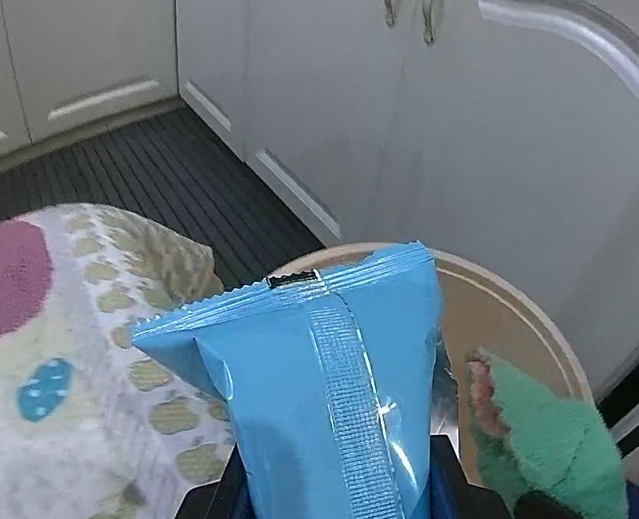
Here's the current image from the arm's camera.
1. I'm trying to tell which is farther from the camera, the surface at (418, 489) or the surface at (59, 389). Tell me briefly.
The surface at (59, 389), by depth.
2. How far away does the surface at (226, 261) sit from the point where this was shot? Tell me briefly.
Maybe 96 centimetres.
3. How much distance separates the camera from the surface at (465, 164)? Tell me briefly.
Somewhere near 57 centimetres.
4. Camera distance of the surface at (470, 305)? Tell me briefly.
Approximately 39 centimetres.
5. What depth does the camera see the surface at (320, 120) at? Tell me briefly.
Depth: 81 centimetres.
6. Quick sanity check: the surface at (626, 360) more than 30 centimetres out from the camera? Answer yes or no.
yes
